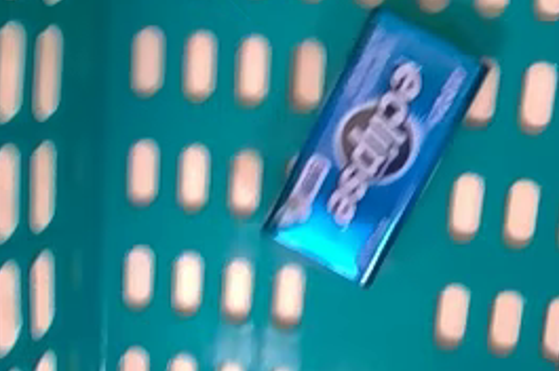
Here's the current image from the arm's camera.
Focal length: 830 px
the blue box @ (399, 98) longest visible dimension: 76 mm.
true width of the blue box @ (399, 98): 38 mm.
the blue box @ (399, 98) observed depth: 244 mm.
